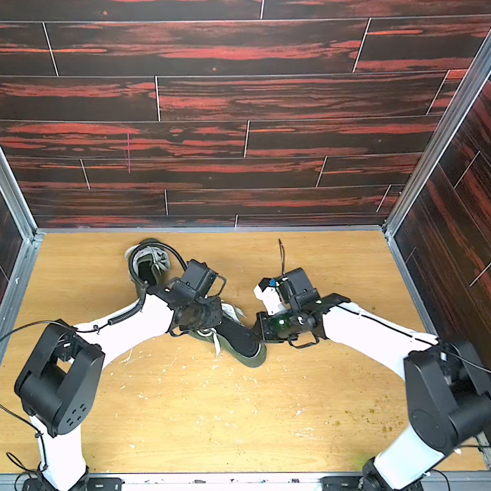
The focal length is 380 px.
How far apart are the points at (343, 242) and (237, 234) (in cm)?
33.8
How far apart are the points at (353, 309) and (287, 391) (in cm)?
34.5
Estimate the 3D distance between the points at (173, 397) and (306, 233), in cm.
68.1
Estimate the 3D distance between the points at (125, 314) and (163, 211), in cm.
66.5
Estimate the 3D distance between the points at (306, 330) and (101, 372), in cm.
37.9
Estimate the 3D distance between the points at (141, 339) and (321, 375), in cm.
52.8
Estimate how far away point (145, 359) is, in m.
0.948
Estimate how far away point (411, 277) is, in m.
1.166
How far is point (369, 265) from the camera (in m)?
1.134
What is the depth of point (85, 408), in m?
0.508
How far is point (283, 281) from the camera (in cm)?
75.9
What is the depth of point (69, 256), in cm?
116.3
